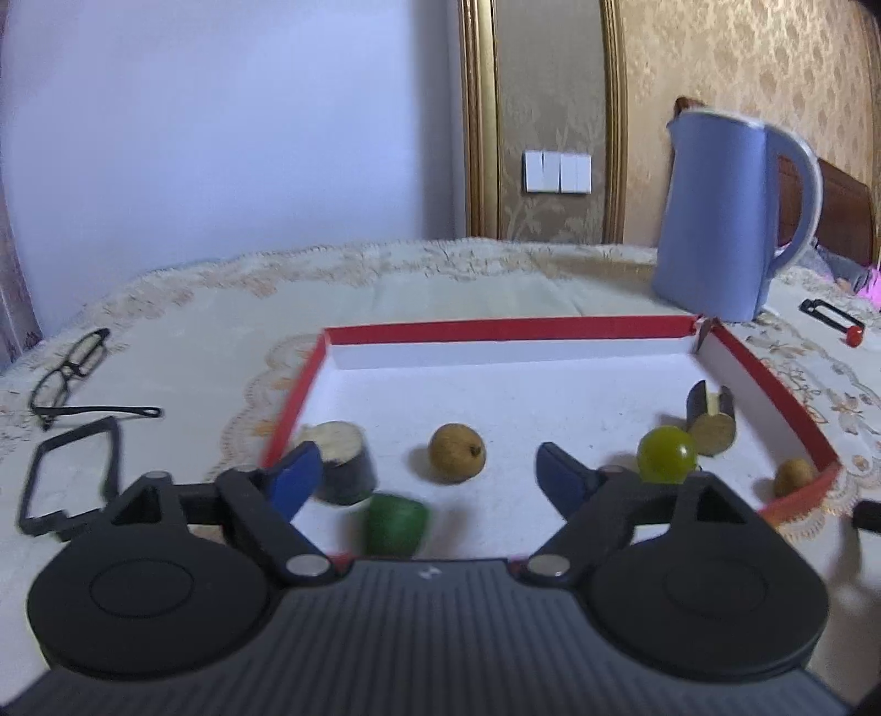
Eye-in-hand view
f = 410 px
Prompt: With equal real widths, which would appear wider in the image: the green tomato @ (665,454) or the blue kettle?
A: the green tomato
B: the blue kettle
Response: A: the green tomato

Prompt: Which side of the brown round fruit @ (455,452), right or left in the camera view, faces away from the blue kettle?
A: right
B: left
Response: B: left

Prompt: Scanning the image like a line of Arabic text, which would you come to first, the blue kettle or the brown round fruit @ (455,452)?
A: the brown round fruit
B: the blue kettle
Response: B: the blue kettle

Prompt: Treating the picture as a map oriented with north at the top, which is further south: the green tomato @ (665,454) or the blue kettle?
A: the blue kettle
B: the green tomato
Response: B: the green tomato

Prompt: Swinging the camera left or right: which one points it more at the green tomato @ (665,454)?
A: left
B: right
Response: B: right

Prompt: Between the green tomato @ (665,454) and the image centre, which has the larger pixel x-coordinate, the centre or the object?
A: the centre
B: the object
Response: B: the object

